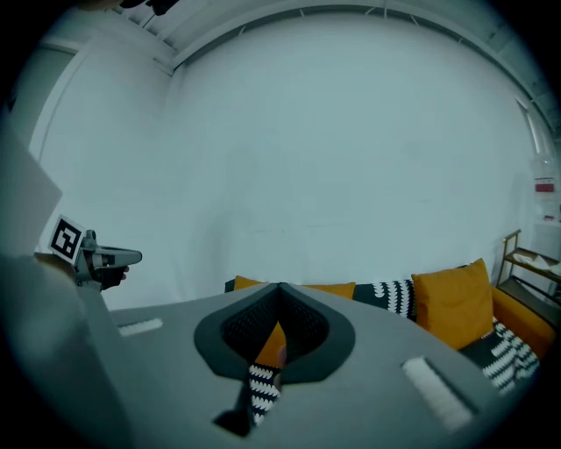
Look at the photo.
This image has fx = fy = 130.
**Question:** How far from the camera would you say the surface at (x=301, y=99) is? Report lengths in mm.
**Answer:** around 532 millimetres

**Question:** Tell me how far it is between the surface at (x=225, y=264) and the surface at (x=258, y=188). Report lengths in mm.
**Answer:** around 488 millimetres

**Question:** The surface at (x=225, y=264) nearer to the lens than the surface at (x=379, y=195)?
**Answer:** no

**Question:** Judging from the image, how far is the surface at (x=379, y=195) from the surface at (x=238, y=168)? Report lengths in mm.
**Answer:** around 691 millimetres

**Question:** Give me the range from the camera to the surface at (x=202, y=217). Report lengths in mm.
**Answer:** around 765 millimetres

